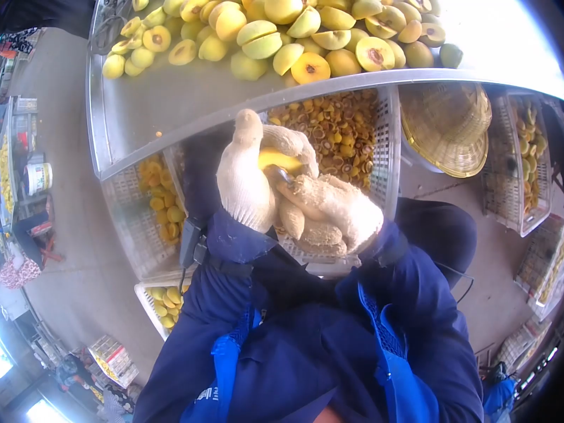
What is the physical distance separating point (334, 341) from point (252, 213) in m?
0.190

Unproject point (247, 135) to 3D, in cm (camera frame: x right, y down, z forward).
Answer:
(-3.2, -7.2, 19.6)

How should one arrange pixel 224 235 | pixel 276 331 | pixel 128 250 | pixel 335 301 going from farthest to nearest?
pixel 128 250
pixel 335 301
pixel 276 331
pixel 224 235

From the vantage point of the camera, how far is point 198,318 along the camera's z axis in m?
0.280

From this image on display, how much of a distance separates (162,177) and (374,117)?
0.778 meters

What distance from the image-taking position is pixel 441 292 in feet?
0.788

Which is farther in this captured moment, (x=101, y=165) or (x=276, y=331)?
(x=101, y=165)

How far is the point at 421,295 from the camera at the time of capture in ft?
0.818

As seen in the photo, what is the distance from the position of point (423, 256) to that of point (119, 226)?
874 millimetres

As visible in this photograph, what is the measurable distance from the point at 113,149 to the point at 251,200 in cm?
46.1

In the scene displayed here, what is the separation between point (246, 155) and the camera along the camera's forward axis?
202 millimetres

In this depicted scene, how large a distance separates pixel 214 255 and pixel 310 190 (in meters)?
0.142

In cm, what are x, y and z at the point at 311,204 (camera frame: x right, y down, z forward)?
(3.2, -0.8, 23.3)

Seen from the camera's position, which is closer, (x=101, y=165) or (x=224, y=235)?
(x=224, y=235)

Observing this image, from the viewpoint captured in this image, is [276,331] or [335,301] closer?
[276,331]

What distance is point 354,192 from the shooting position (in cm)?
24.3

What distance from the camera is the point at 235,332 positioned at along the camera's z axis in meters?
0.283

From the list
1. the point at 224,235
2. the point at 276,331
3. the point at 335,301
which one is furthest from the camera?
the point at 335,301

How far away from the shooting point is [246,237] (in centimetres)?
24.8

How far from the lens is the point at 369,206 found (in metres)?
0.258

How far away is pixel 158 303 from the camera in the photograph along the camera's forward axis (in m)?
0.679

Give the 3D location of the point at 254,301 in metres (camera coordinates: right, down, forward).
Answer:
(-0.054, 0.187, 0.420)

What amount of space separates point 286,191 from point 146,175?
0.769 m
